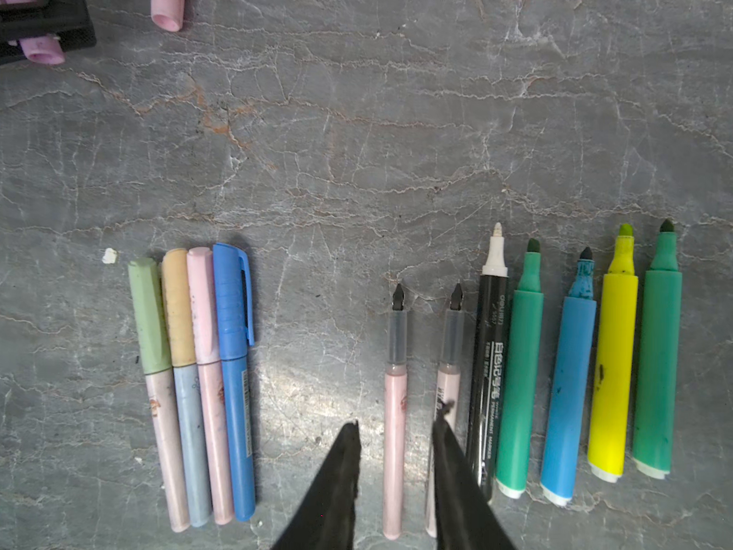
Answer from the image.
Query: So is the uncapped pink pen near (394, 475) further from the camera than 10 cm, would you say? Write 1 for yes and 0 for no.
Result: 1
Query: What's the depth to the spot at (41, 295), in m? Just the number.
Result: 0.20
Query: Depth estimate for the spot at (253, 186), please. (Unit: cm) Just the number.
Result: 18
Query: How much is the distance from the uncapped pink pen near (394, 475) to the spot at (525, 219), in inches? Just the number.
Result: 6
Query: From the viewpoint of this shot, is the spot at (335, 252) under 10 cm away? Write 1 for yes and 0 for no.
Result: 0
